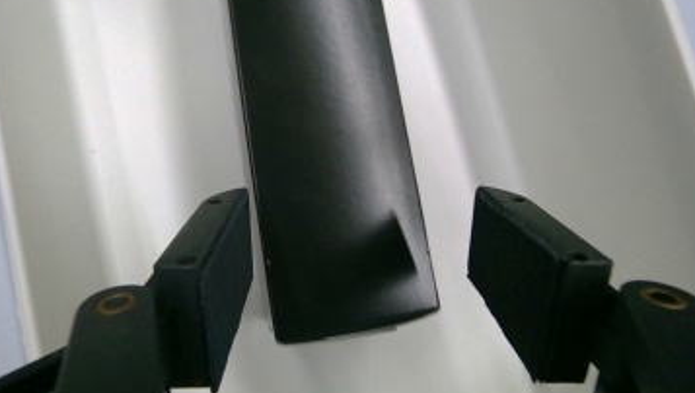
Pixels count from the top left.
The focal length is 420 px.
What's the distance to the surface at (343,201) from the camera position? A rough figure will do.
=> about 12 cm
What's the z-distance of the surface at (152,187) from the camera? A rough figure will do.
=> about 16 cm
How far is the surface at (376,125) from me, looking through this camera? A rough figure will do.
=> about 13 cm
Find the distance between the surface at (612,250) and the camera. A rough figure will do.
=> about 17 cm
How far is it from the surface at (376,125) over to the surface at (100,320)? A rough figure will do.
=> about 9 cm
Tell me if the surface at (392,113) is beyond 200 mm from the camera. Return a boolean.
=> false
